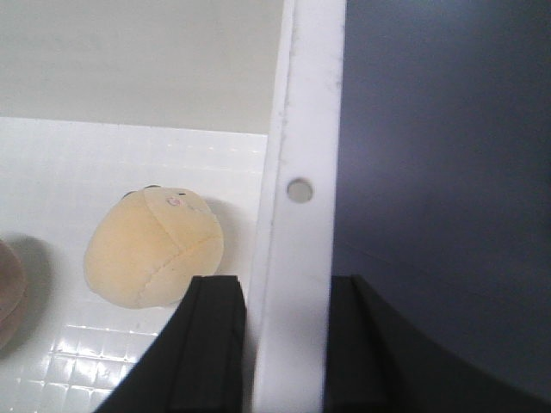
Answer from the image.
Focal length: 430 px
Given the spot at x=263, y=207 and the yellow fruit at x=155, y=250, the farther one from the lens is the yellow fruit at x=155, y=250.
From where the picture was taken, the spot at x=195, y=169 is about 32.7 cm away.
The distance from the camera to the spot at x=149, y=115 minus the distance to the spot at x=47, y=32 comes out to 8.1 cm.
